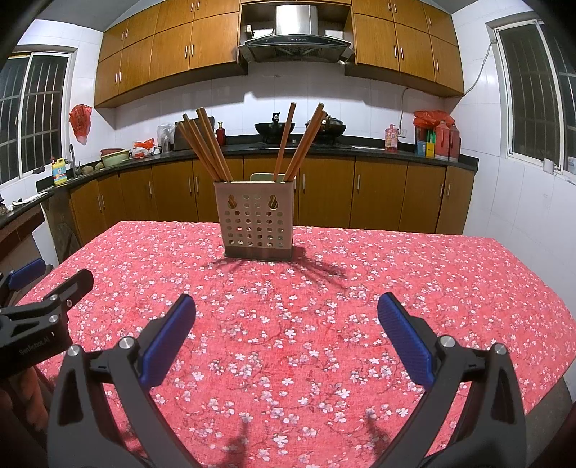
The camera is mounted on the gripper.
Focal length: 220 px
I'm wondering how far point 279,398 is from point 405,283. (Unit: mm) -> about 274 mm
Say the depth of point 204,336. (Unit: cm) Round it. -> about 24 cm
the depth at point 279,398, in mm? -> about 170 mm
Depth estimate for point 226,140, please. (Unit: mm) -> about 1885 mm
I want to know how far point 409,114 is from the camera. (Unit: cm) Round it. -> about 172 cm
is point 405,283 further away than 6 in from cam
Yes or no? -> yes
